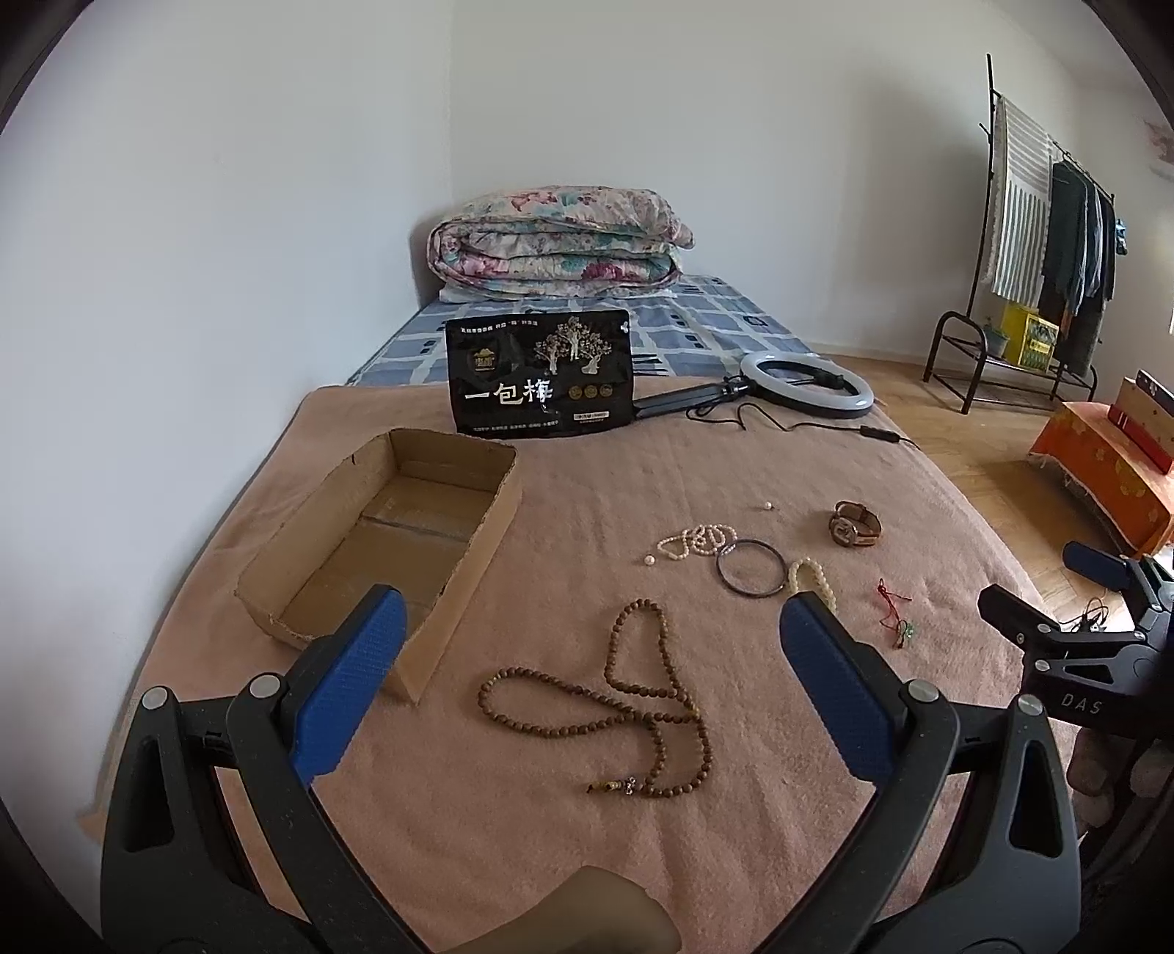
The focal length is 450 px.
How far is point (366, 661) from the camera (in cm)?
8.6
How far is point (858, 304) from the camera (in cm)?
173.8
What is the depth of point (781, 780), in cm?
22.8
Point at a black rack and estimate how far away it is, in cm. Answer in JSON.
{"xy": [939, 336], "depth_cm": 154.8}
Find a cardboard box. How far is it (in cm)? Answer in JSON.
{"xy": [417, 511], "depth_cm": 44.6}
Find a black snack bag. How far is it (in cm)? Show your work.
Location: (552, 372)
Opposite edges: (449, 380), (632, 369)
Size in pixels = sqrt((632 - 449)^2 + (380 - 369)^2) = 183 px
Physical size: about 23.6 cm
Distance = focal length * physical size / size in pixels = 450 * 23.6 / 183 = 58.0 cm
